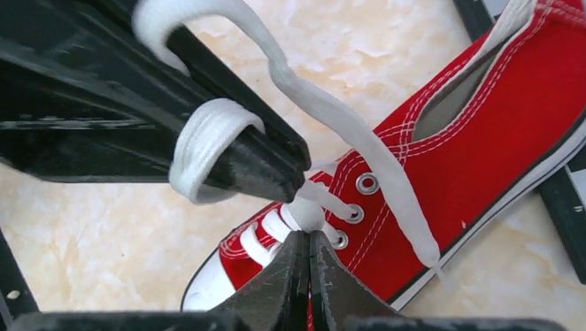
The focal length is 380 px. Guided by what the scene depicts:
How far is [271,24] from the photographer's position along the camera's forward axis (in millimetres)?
325

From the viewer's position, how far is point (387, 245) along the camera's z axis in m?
0.165

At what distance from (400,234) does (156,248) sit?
0.190 metres

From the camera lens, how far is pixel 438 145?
0.510 ft

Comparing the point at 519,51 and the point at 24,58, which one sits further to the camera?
the point at 519,51

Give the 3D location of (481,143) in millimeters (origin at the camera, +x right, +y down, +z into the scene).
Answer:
(79, -9, 156)

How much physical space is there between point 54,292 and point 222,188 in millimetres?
284

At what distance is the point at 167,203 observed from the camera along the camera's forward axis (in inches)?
11.52

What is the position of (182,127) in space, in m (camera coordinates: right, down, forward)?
(-0.022, -0.008, 0.080)

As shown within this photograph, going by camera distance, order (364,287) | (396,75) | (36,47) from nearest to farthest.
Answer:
(36,47), (364,287), (396,75)

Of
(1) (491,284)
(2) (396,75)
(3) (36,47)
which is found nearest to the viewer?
(3) (36,47)

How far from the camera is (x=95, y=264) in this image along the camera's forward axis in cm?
29.7

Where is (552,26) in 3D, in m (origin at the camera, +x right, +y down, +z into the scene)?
(0.100, -0.054, 0.143)

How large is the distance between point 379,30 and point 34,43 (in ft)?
0.820

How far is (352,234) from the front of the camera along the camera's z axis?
166mm

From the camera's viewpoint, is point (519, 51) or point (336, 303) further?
point (519, 51)

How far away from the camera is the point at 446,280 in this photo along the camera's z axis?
0.650 feet

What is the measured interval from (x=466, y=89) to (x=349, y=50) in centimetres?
13.6

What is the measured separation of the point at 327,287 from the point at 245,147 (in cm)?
3.7

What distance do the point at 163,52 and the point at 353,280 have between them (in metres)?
0.067

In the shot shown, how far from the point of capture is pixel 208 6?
0.246ft

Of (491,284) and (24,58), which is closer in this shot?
(24,58)

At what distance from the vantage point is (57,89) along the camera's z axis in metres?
0.092
